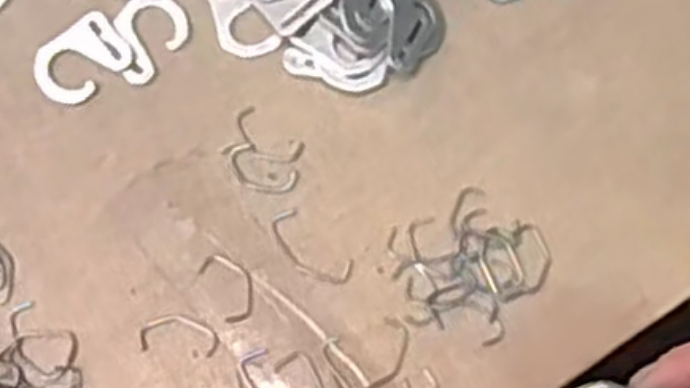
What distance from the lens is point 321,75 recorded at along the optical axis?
0.498m

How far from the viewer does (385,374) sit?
1.513 ft

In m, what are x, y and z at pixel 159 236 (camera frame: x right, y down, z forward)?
(-0.083, 0.019, 0.480)

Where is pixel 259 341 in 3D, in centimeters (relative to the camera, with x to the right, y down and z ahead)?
(-3.7, 6.3, 46.5)

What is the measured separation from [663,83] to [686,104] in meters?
0.014

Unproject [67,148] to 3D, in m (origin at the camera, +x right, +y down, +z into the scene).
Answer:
(-0.129, -0.021, 0.493)

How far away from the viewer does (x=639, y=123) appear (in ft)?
1.627

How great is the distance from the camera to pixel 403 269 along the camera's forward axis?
18.70 inches

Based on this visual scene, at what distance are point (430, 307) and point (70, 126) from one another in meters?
0.186

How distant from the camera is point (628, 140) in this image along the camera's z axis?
0.494 m

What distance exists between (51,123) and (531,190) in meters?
0.225

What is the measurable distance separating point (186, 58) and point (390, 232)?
5.06 inches

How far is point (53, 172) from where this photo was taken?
0.491 meters

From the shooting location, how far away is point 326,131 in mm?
495

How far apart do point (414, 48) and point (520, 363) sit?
14.9 centimetres

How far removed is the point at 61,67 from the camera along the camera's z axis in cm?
50.4

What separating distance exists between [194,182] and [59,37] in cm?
9.8

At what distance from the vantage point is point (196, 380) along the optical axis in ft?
1.518

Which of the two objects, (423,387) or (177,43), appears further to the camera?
(177,43)
